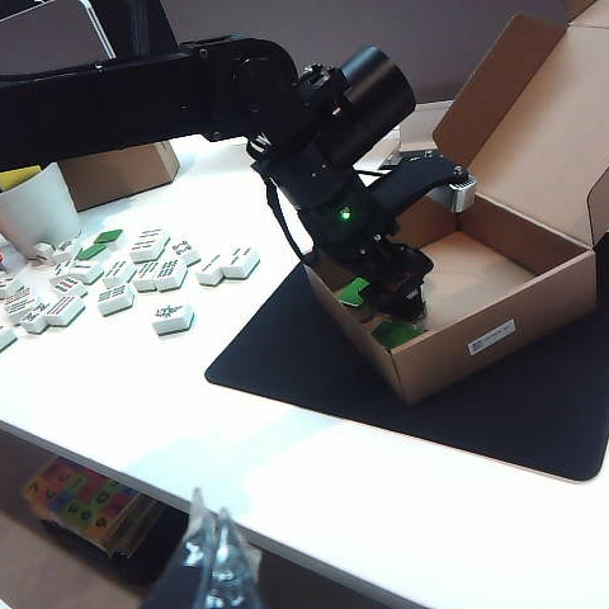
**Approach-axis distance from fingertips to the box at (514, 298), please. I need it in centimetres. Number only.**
32.8

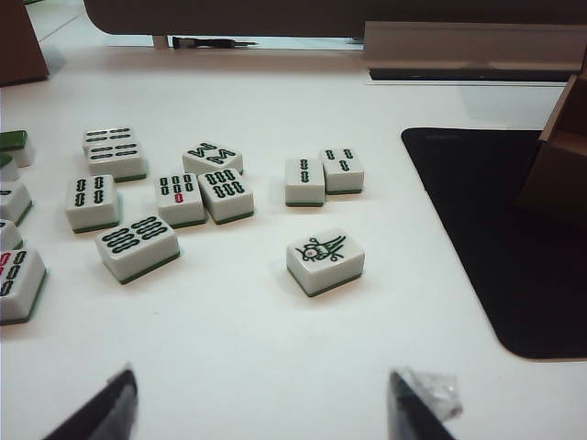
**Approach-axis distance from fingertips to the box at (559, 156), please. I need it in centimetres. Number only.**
23.1

